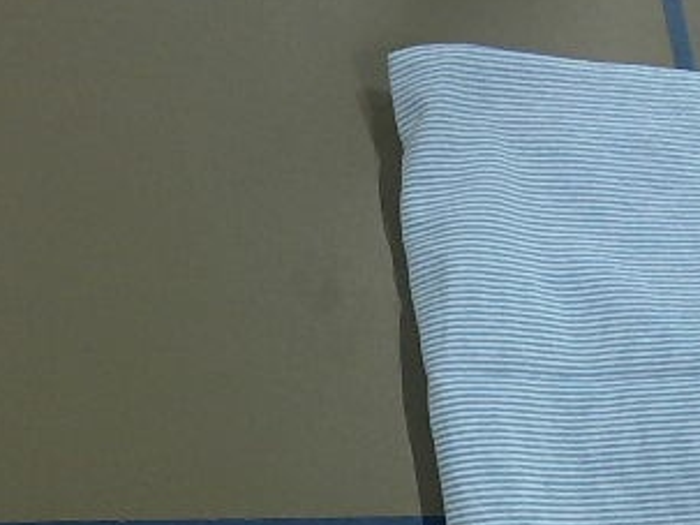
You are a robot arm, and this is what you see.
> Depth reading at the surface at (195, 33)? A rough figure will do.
approximately 42 cm
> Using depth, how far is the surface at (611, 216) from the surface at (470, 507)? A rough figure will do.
approximately 14 cm
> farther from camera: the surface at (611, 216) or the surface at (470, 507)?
the surface at (611, 216)
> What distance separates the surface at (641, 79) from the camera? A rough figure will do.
approximately 47 cm
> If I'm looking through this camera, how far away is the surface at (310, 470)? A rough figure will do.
approximately 37 cm
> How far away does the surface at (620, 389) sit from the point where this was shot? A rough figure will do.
approximately 41 cm
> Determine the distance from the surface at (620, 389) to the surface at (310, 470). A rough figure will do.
approximately 12 cm
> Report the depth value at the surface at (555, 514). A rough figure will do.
approximately 38 cm
